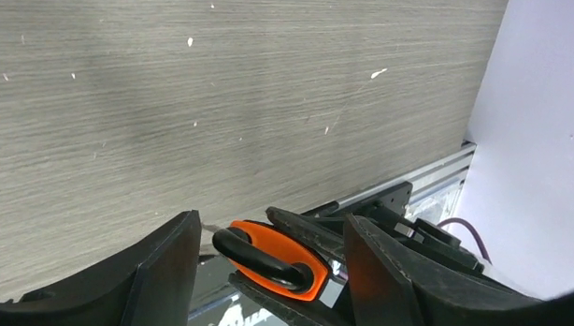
**Distance of the surface at (31, 89) from camera < 12 centimeters?**
No.

**Could you estimate how much farther the surface at (507, 146) is from the camera than the surface at (136, 113)? Reply in plain English.**
Roughly 40.5 centimeters farther from the camera.

**Tell which is farther away: the surface at (315, 277) or the surface at (203, 170). Reply in plain English.**
The surface at (203, 170), it's more distant.

